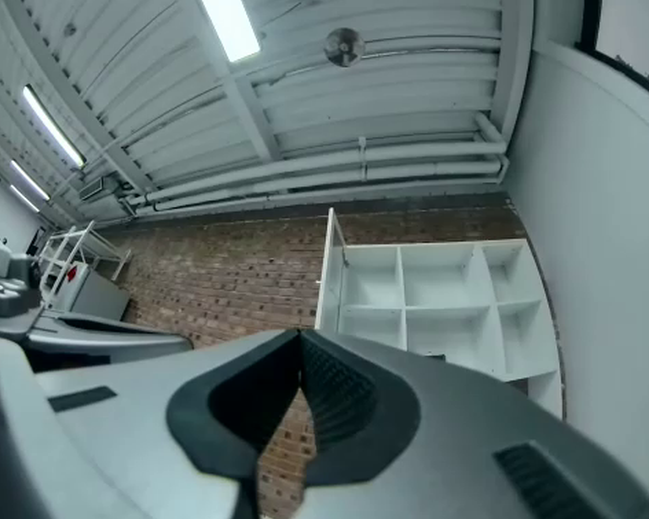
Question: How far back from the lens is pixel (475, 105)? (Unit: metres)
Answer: 1.087 metres

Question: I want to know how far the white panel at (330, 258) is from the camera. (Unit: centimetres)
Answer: 76.8 centimetres

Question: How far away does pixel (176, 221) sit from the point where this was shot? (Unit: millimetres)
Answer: 2080 millimetres

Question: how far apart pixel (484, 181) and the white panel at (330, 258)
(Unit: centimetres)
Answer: 134.9 centimetres

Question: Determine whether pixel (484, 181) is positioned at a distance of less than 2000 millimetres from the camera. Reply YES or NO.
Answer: YES

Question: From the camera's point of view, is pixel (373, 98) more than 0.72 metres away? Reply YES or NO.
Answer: YES

